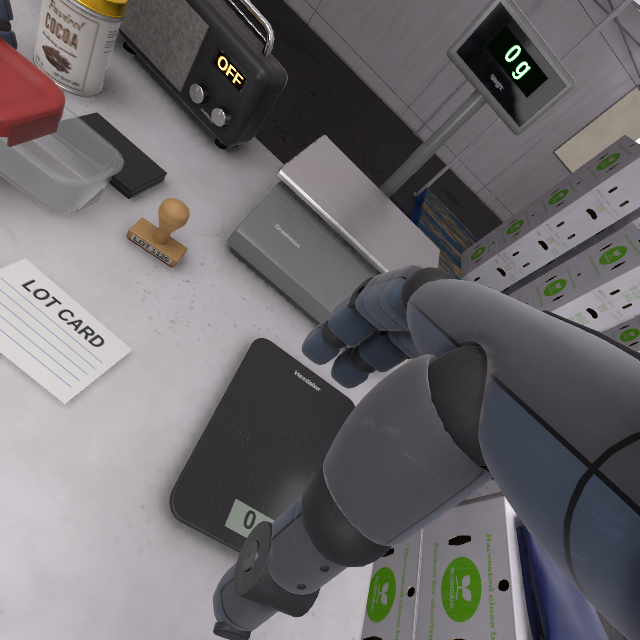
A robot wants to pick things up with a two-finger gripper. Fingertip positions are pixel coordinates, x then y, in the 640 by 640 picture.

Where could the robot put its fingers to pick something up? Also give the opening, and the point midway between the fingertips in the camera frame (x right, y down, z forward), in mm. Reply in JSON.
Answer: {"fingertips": [[136, 201], [200, 240]], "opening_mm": 76, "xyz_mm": [-169, -111, 424]}

